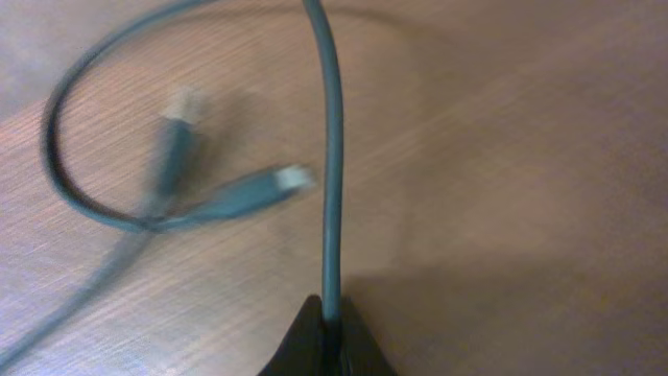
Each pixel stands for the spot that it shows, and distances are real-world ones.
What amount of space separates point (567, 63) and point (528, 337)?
3.71 inches

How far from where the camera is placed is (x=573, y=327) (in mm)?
88

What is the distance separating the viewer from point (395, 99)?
0.12m

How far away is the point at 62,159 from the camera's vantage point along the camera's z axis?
0.454ft

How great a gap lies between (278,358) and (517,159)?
0.09 metres

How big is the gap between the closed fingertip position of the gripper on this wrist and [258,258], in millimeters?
27

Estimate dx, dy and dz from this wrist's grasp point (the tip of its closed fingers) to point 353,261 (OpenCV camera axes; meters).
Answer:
(0.007, -0.012, 0.009)

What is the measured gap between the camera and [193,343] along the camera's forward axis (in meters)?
0.10

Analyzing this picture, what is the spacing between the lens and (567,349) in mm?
86

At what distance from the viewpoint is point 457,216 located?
0.341ft

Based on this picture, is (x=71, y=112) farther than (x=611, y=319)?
Yes

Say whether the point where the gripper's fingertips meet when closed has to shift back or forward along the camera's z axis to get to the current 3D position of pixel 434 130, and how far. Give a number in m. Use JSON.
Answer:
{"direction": "forward", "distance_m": 0.022}

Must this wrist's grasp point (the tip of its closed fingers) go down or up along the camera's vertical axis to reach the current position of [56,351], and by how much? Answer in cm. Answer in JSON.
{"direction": "down", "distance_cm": 1.8}

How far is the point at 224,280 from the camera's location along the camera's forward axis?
0.10m

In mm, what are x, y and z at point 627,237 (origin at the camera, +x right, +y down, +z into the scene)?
(84, 14, 94)

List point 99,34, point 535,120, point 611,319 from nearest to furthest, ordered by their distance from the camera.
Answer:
point 611,319 < point 535,120 < point 99,34

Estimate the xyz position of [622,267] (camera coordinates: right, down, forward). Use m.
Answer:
(0.080, 0.022, 0.092)

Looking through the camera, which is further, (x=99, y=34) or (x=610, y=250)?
(x=99, y=34)

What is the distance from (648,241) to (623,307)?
0.067 ft

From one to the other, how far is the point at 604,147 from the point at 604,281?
0.04 m

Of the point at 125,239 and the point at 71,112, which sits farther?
the point at 71,112

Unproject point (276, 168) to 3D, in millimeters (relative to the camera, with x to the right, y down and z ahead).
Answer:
(-19, -6, 117)

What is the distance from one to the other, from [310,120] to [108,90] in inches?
3.80

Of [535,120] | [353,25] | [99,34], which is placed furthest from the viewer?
[99,34]

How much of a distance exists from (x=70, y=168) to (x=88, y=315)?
0.06 metres

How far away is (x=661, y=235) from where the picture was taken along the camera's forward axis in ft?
0.30

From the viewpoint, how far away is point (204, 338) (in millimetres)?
101
